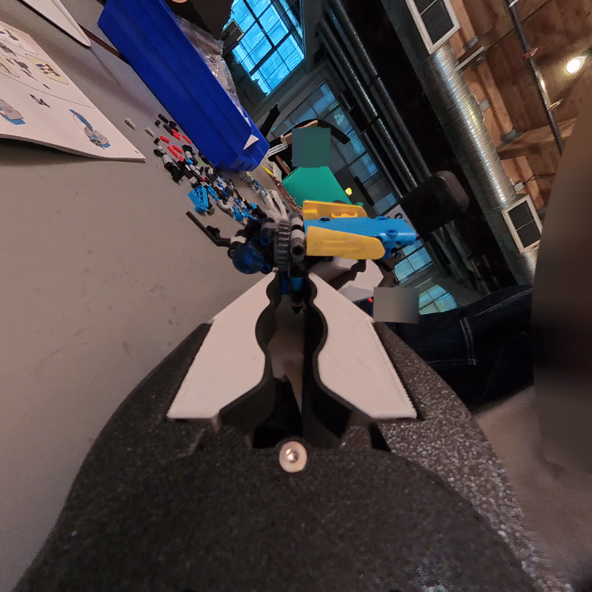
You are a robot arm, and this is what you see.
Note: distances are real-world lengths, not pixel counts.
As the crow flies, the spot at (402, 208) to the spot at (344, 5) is 223.8 inches.
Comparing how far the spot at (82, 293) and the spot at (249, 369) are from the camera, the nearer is the spot at (249, 369).
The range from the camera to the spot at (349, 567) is 1.5 inches.
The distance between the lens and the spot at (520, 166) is 135.2 inches.
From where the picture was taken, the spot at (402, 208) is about 10.0 inches away.
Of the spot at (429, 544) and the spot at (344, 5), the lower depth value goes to the spot at (429, 544).
